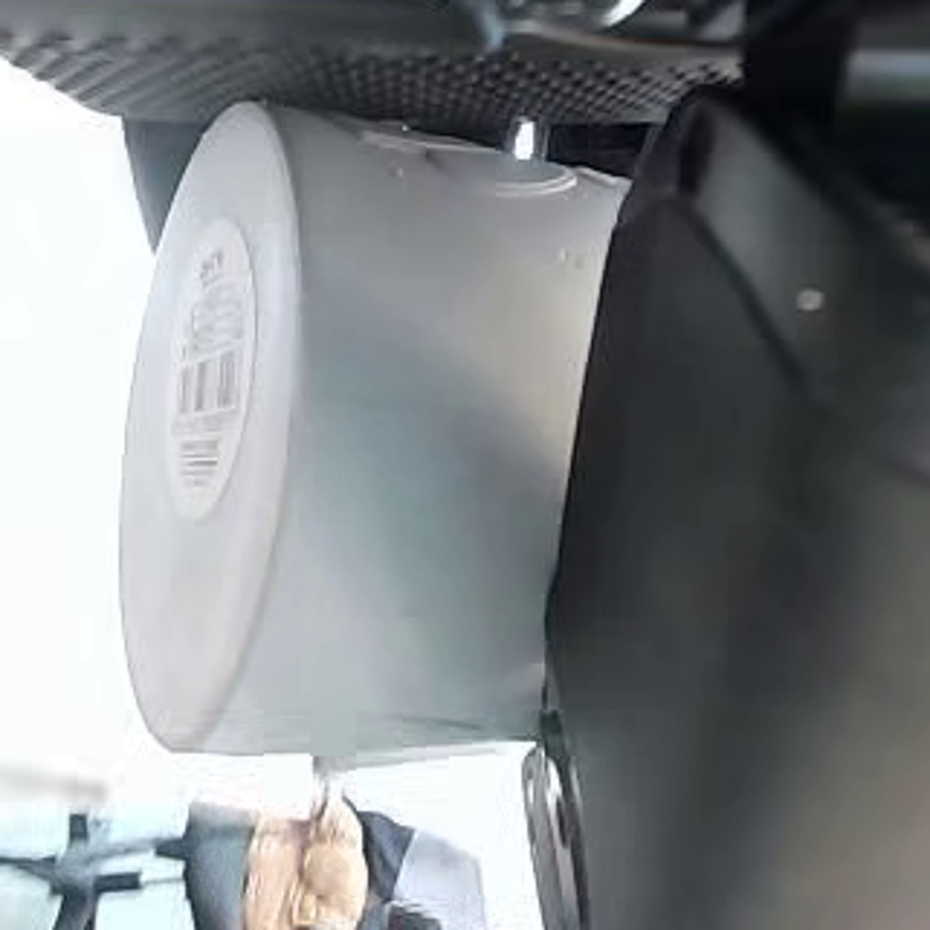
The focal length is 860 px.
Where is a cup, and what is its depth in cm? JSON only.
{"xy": [357, 424], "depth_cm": 7.0}
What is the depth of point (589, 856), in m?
0.070
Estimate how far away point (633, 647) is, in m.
0.063
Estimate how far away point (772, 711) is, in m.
0.052
